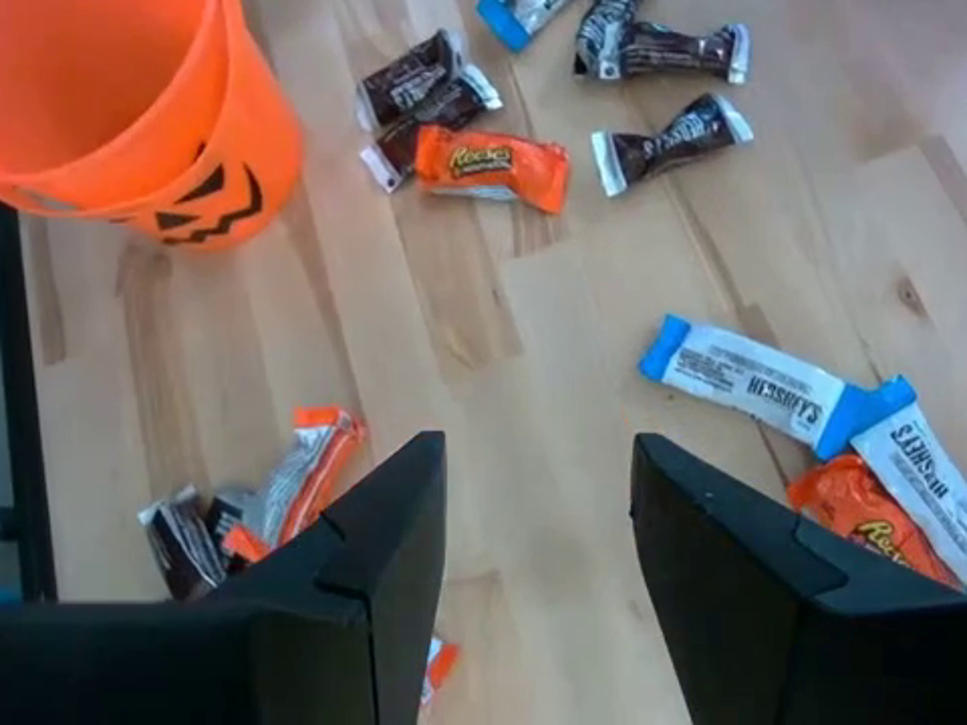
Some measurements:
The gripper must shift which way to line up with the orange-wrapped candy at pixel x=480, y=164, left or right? left
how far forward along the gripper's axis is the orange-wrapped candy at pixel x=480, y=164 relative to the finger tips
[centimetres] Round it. 25 cm
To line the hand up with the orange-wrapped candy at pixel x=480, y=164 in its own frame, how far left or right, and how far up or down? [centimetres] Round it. 2 cm to the left and 3 cm up
